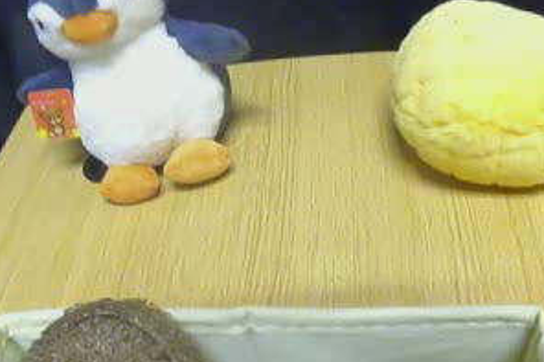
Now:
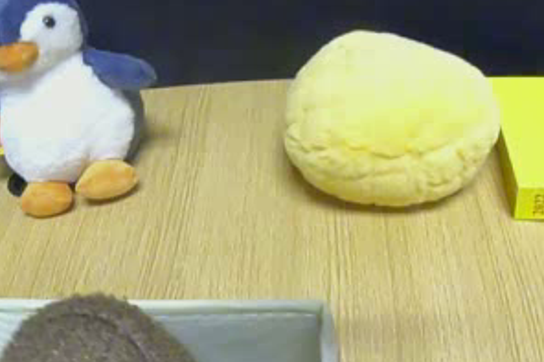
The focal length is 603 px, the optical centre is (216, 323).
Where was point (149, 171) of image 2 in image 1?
[242, 152]
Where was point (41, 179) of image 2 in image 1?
[123, 162]
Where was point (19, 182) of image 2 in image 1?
[97, 167]
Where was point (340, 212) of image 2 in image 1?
[459, 193]
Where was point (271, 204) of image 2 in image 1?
[382, 186]
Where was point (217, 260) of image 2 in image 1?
[331, 246]
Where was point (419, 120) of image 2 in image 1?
out of view
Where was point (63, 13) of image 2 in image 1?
out of view
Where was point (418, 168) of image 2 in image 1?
out of view
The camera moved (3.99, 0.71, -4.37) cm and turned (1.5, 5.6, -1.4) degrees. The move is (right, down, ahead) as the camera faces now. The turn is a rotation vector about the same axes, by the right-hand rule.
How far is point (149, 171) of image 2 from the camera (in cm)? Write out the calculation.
Match in image 1: (242, 152)
Lens distortion: too large to triangulate
Depth by eye ≈ 53.9 cm
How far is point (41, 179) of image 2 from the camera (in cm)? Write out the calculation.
Match in image 1: (123, 162)
Lens distortion: too large to triangulate
Depth by eye ≈ 49.2 cm
